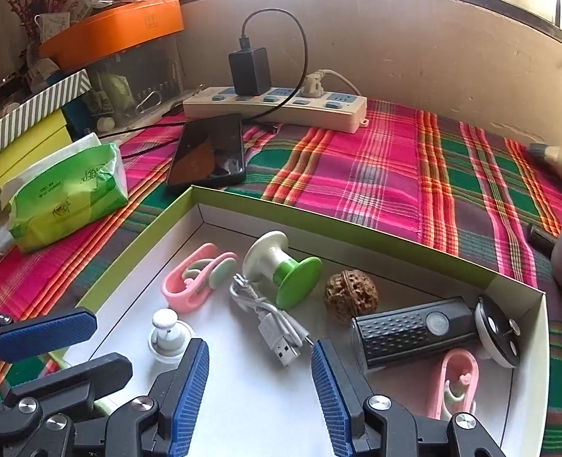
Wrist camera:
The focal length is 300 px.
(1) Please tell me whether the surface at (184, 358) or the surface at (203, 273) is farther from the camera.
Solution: surface at (203, 273)
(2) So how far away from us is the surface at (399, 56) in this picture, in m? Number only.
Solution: 0.384
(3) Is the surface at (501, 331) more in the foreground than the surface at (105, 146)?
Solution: yes
